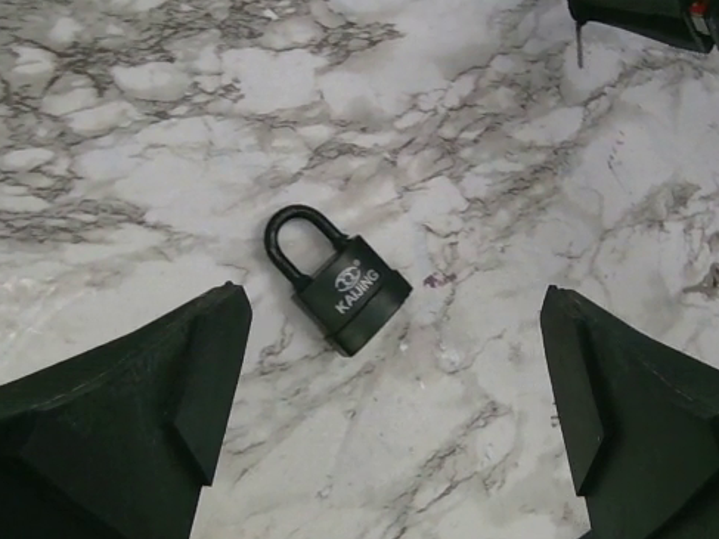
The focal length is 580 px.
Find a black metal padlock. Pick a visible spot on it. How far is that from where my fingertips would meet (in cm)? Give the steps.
Where the fingertips would meet: at (393, 302), depth ≈ 14.9 cm
Black metal padlock: at (353, 294), depth ≈ 32.9 cm
Forward = object depth - fingertip depth = 32.9 - 14.9 = 18.0 cm
Right of the fingertips ≈ -3.1 cm
Down from the fingertips ≈ 1.8 cm
Straight-line distance = sqrt(forward^2 + right^2 + down^2) = sqrt(18.0^2 + (-3.1)^2 + 1.8^2) = 18.4 cm
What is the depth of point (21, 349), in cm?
27.6
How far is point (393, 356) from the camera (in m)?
0.364
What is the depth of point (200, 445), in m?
0.117
